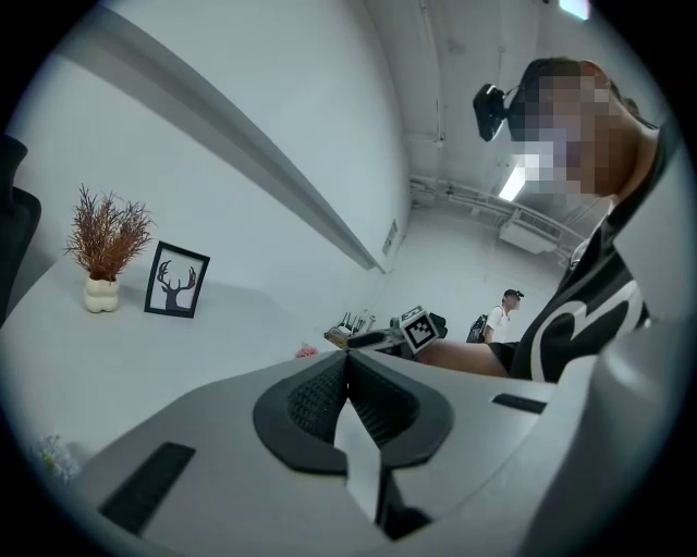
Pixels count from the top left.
Which one is farther, camera-wise: the spot at x=441, y=225 or the spot at x=207, y=196? Reply in plain English.
Looking at the spot at x=441, y=225 and the spot at x=207, y=196, the one further back is the spot at x=441, y=225.
how far away is the spot at x=441, y=225 from the spot at x=484, y=287
Reply in plain English.
A straight line from the spot at x=484, y=287 to the spot at x=441, y=225 would be 1.42 metres long.
Check: the spot at x=426, y=265 nearer than 5 metres to camera?
Yes.
What's the depth to the spot at x=377, y=289? Reply in plain English.
In this image, the depth of the spot at x=377, y=289 is roughly 2.99 metres.
